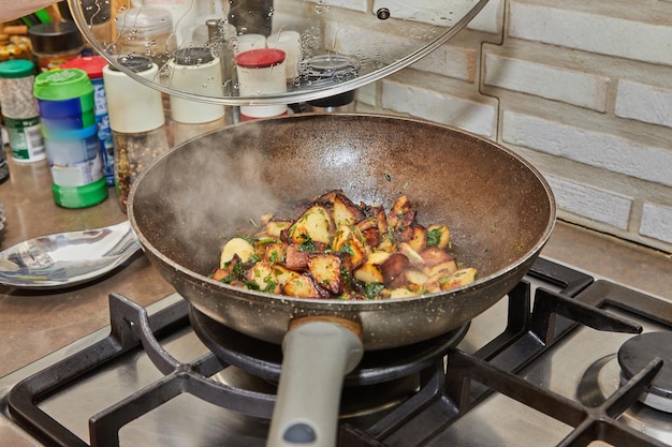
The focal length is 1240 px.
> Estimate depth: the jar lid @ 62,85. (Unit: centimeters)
114.4 cm
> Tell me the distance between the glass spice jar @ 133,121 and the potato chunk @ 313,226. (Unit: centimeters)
26.7 cm
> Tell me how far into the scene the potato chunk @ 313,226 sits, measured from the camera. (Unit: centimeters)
95.9 cm
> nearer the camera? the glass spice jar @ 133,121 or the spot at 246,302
the spot at 246,302
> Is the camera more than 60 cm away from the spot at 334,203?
yes
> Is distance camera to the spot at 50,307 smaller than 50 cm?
no
